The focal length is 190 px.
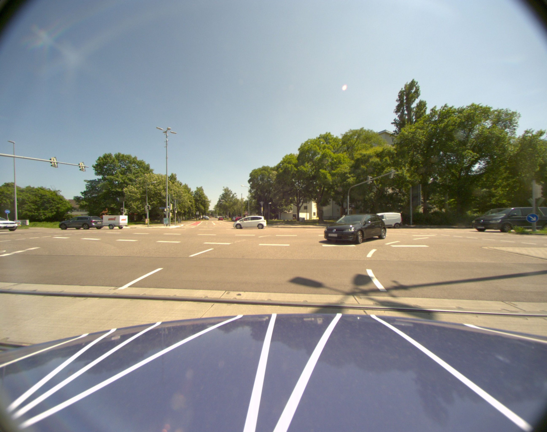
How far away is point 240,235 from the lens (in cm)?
1488

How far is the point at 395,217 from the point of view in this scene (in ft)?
69.4

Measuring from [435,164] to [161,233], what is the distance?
109ft

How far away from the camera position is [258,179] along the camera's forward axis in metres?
69.1

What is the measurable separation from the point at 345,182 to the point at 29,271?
94.2 feet

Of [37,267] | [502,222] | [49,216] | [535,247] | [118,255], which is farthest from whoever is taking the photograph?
[49,216]

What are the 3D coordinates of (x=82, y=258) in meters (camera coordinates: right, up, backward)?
(-7.44, -1.56, -7.43)

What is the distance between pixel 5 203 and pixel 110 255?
70955 millimetres

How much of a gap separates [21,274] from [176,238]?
25.3 ft

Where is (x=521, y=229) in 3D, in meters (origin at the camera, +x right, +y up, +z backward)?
(16.48, -0.77, -12.84)

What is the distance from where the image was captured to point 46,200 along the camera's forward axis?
52118mm

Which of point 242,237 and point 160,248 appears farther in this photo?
point 242,237

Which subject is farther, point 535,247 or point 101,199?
point 101,199

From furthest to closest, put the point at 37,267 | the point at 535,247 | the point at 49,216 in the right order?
the point at 49,216 → the point at 535,247 → the point at 37,267

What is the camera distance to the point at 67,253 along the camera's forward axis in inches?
332

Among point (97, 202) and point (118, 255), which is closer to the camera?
point (118, 255)

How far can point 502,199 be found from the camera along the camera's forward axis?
99.3 ft

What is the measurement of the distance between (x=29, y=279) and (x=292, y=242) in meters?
9.51

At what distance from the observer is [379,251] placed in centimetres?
798

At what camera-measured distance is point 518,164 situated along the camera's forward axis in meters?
23.9

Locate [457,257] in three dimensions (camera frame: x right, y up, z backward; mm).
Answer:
(6616, -1436, -6956)

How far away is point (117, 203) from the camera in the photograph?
53.5m

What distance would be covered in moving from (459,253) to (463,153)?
861 inches
